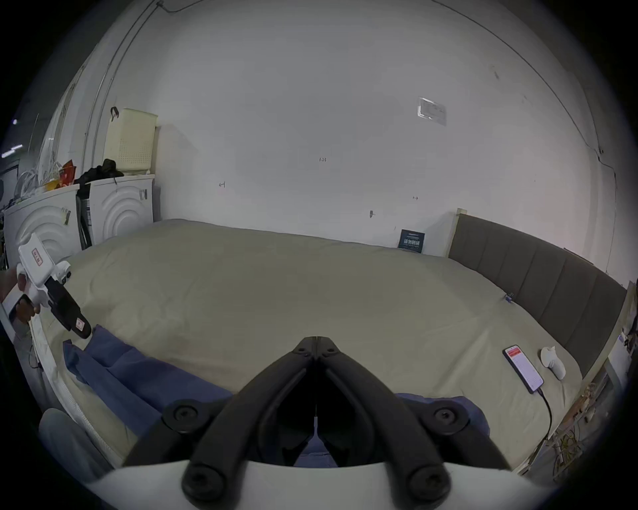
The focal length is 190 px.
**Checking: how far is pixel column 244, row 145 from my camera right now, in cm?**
99.7 cm

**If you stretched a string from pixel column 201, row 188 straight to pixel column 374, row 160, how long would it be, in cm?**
114.6 cm

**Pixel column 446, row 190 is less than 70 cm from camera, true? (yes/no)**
No

